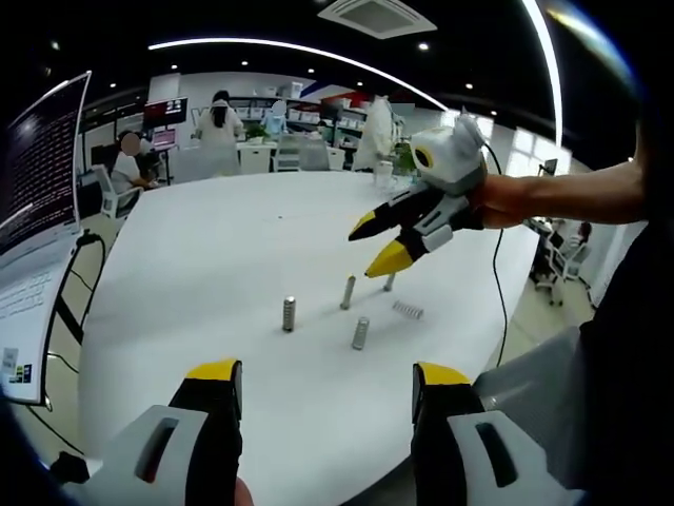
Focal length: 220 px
point (225, 191) depth from viewpoint - 78.4 cm
point (180, 305) depth from viewpoint - 29.2 cm
point (270, 94) depth from viewpoint - 423.7 cm
point (164, 402) depth from viewpoint - 16.3 cm
point (229, 366) depth from viewpoint - 8.9 cm
